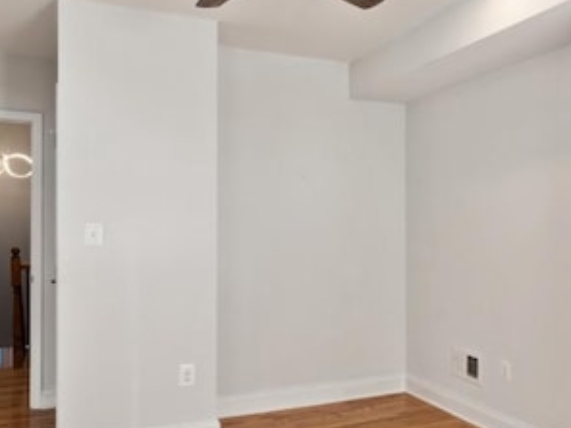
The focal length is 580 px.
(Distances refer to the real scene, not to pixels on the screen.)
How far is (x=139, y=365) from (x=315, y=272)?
145cm

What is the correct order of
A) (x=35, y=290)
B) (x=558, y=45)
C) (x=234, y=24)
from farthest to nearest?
1. (x=35, y=290)
2. (x=234, y=24)
3. (x=558, y=45)

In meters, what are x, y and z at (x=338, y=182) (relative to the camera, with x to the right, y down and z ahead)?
(0.42, -0.23, 4.36)

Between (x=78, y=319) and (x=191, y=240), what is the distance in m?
0.76

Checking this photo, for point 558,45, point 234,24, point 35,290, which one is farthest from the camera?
point 35,290

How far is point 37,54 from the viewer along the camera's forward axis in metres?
4.36

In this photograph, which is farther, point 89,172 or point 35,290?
point 35,290

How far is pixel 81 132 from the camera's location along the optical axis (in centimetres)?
336

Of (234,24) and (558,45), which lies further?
(234,24)

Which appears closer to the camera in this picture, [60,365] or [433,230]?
[60,365]

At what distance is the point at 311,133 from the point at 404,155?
788 millimetres

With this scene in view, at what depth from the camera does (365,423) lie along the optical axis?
3713 millimetres

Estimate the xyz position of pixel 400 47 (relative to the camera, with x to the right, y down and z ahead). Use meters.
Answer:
(0.75, -1.05, 3.74)

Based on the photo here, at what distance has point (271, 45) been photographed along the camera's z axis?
4.03 m

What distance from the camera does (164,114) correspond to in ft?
11.5

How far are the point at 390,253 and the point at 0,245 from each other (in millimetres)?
5414

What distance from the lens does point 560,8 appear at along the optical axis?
2.53m

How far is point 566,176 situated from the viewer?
9.96ft

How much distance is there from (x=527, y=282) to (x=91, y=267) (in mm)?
2503

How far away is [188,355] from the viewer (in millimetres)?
3481

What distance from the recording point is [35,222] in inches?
176

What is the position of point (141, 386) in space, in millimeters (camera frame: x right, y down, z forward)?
(-815, 1006, 3377)

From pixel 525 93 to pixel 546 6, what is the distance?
33.1 inches
